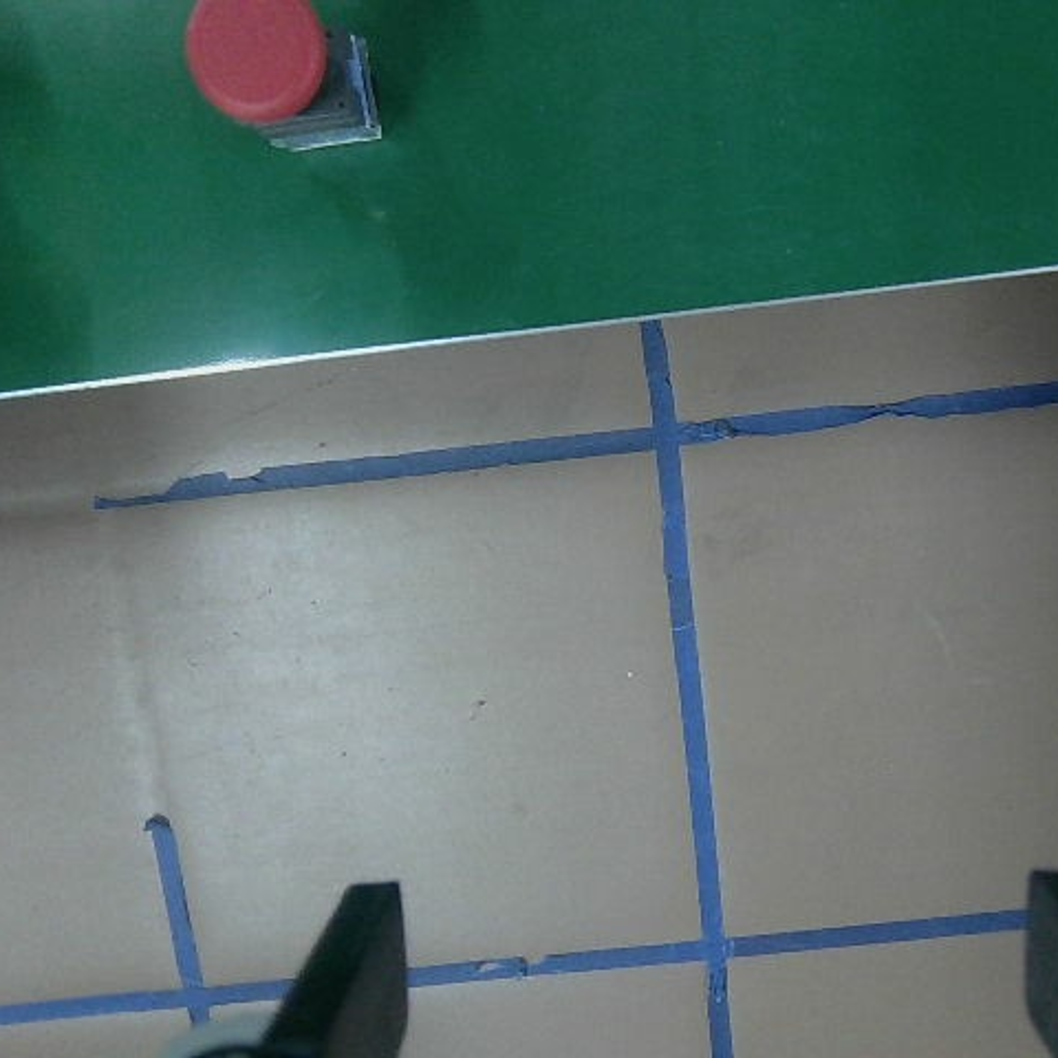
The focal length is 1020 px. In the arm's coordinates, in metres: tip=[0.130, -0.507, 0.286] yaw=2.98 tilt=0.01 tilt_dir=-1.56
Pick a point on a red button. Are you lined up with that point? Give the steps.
Red button: pixel (258, 56)
Spot straight below the gripper: (667, 602)
Error right in the picture ≈ -0.117 m
Error up in the picture ≈ 0.185 m
Picture right, in the arm's axes = (cos(yaw), sin(yaw)) = (cos(2.98), sin(2.98)) = (-0.987, 0.161)
Picture up, in the arm's axes = (-sin(yaw), cos(yaw)) = (-0.161, -0.987)
Move = error right · picture right + error up · picture up = -0.117 · (-0.987, 0.161) + 0.185 · (-0.161, -0.987) = (0.086, -0.201) m
Goal = tip + move = (0.130, -0.507) + (0.086, -0.201) = (0.216, -0.708) m
Length of the move = √(0.086² + (-0.201)²) = 0.219 m
Lined up (within 0.02 m)? 0.219 ≥ 0.02, so no
